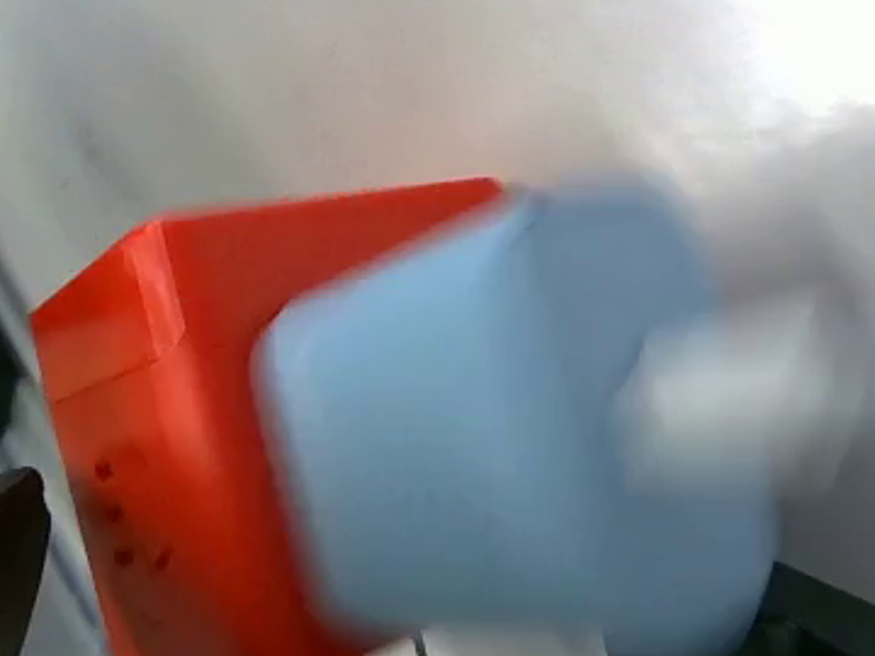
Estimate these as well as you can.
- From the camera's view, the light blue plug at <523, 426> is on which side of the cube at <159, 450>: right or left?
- right
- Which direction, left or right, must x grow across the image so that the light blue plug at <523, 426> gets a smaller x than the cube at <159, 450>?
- left
